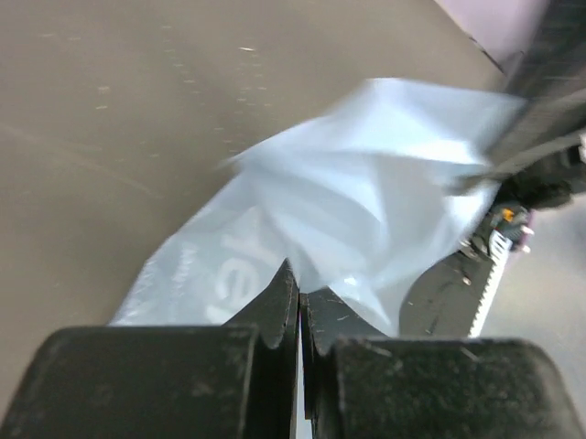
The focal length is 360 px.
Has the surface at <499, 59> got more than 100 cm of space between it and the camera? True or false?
false
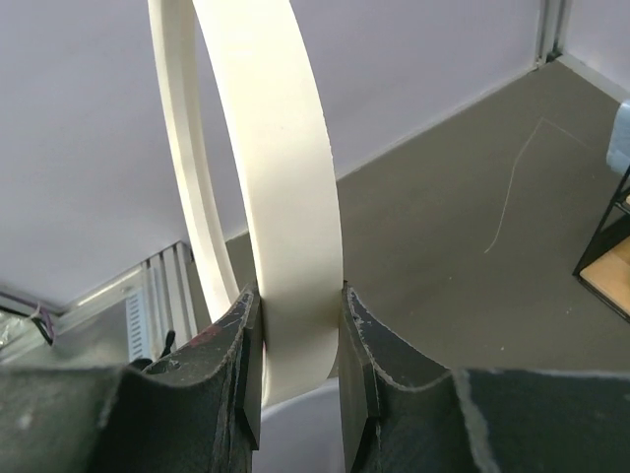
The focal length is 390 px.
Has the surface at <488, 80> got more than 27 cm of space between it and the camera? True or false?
true
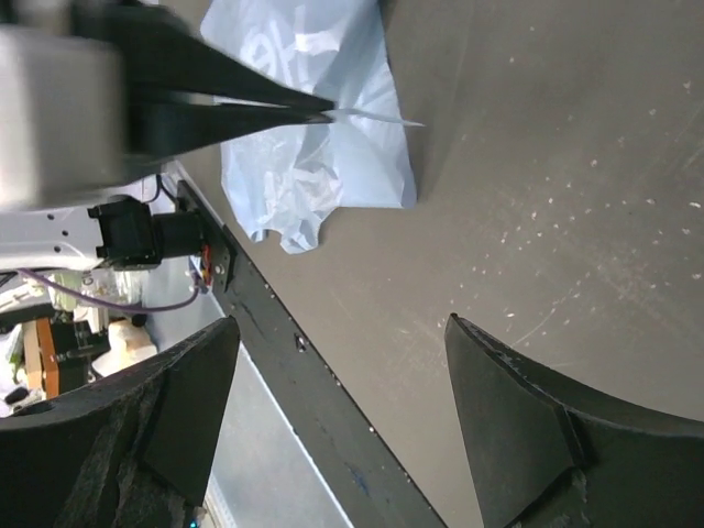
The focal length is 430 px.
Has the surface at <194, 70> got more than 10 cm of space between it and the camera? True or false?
true
